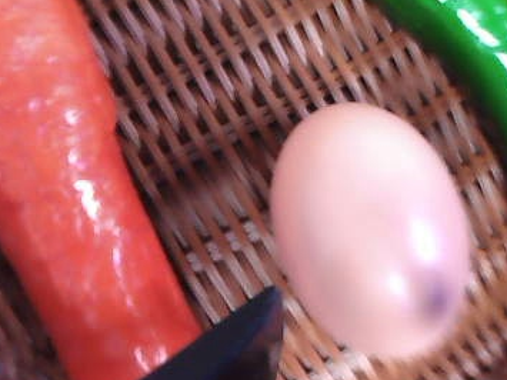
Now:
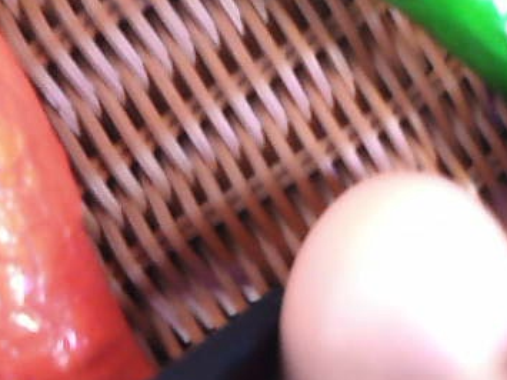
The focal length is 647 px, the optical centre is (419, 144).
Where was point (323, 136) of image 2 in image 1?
[300, 86]
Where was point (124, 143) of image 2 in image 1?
[145, 85]
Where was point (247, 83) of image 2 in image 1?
[242, 44]
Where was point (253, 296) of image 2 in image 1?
[240, 208]
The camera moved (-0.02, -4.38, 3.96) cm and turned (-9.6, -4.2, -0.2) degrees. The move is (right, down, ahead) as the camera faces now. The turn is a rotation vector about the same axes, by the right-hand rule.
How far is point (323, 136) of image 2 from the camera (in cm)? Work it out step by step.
In image 1: (300, 86)
Lens distortion: small
With the camera's turn undone = (300, 86) rotated by (9.6, 4.2, 0.2) degrees = (346, -25)
Disparity in y = -25 − 136 = -161 px
Pixels from centre = -25 − 144 = -169 px
Depth = (focal length × move down − pixels from centre × move ahead) / disparity = (647 × (-4.38) − (-169) × 3.96) / (-161) = (-2833.86 − (-669.24)) / (-161) = -2164.62 / (-161) = 13.4 cm
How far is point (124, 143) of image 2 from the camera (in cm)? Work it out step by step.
In image 1: (145, 85)
Lens distortion: small
With the camera's turn undone = (145, 85) rotated by (9.6, 4.2, 0.2) degrees = (193, -25)
Disparity in y = -25 − 143 = -168 px
Pixels from centre = -25 − 144 = -169 px
Depth = (focal length × move down − pixels from centre × move ahead) / disparity = (647 × (-4.38) − (-169) × 3.96) / (-168) = (-2833.86 − (-669.24)) / (-168) = -2164.62 / (-168) = 12.9 cm
